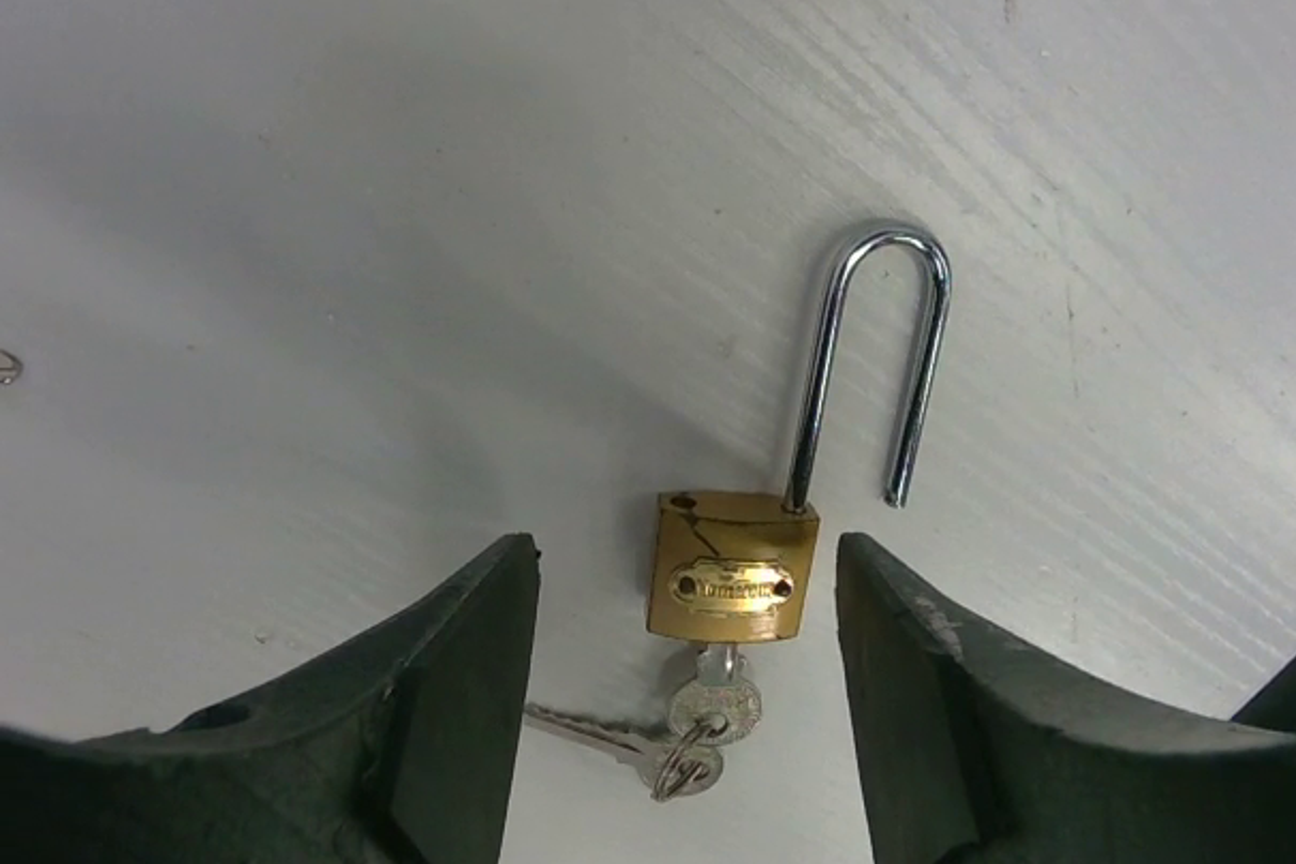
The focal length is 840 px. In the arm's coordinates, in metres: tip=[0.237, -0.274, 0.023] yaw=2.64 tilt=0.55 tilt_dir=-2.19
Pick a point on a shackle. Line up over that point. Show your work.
Shackle: at (901, 236)
Going straight down, the gripper lands at: (684, 546)
Offset right in the image ≈ 0.038 m
Offset up in the image ≈ 0.053 m
Image right, in the arm's axes = (cos(yaw), sin(yaw)) = (cos(2.64), sin(2.64)) = (-0.877, 0.481)
Image up, in the arm's axes = (-sin(yaw), cos(yaw)) = (-0.481, -0.877)
Move = offset right × image right + offset up × image up = 0.038 × (-0.877, 0.481) + 0.053 × (-0.481, -0.877) = (-0.059, -0.028) m
Target = tip + move = (0.237, -0.274) + (-0.059, -0.028) = (0.178, -0.302) m
Distance to move = √((-0.059)² + (-0.028)²) = 0.065 m
Lined up before moving (within 0.02 m)? 0.065 ≥ 0.02, so no
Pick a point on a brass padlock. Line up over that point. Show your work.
Brass padlock: at (734, 552)
Going straight down, the gripper lands at: (684, 546)
Offset right in the image ≈ 0.009 m
Offset up in the image ≈ -0.002 m
Image right, in the arm's axes = (cos(yaw), sin(yaw)) = (cos(2.64), sin(2.64)) = (-0.877, 0.481)
Image up, in the arm's axes = (-sin(yaw), cos(yaw)) = (-0.481, -0.877)
Move = offset right × image right + offset up × image up = 0.009 × (-0.877, 0.481) + (-0.002) × (-0.481, -0.877) = (-0.007, 0.006) m
Target = tip + move = (0.237, -0.274) + (-0.007, 0.006) = (0.230, -0.268) m
Distance to move = √((-0.007)² + 0.006²) = 0.009 m
Lined up before moving (within 0.02 m)? 0.009 < 0.02, so yes
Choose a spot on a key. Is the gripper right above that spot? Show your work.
Key: at (719, 691)
Going straight down, the gripper lands at: (684, 546)
Offset right in the image ≈ 0.007 m
Offset up in the image ≈ -0.036 m
Image right, in the arm's axes = (cos(yaw), sin(yaw)) = (cos(2.64), sin(2.64)) = (-0.877, 0.481)
Image up, in the arm's axes = (-sin(yaw), cos(yaw)) = (-0.481, -0.877)
Move = offset right × image right + offset up × image up = 0.007 × (-0.877, 0.481) + (-0.036) × (-0.481, -0.877) = (0.011, 0.035) m
Target = tip + move = (0.237, -0.274) + (0.011, 0.035) = (0.248, -0.239) m
Distance to move = √(0.011² + 0.035²) = 0.037 m
Lined up (within 0.02 m)? 0.037 ≥ 0.02, so no
